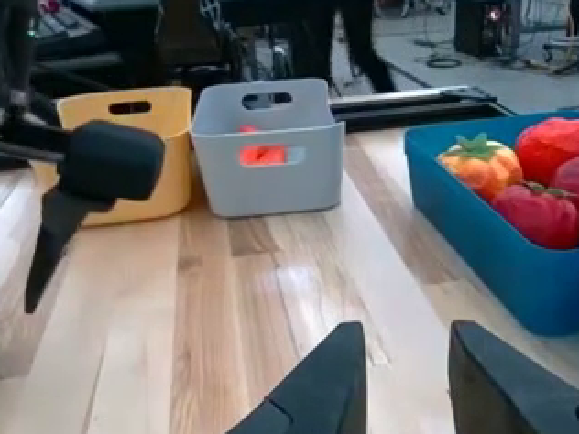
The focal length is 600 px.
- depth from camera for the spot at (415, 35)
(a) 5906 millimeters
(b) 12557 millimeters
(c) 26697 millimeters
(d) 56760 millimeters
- a
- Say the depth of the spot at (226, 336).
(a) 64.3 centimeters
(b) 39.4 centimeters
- b
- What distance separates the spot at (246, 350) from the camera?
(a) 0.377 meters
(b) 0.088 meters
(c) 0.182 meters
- a
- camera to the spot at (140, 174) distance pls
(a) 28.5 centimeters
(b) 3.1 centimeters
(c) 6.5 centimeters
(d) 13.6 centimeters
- a
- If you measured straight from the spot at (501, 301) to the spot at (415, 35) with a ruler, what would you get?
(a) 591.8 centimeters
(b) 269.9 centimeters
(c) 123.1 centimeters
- a
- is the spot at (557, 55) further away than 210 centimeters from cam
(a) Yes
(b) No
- a
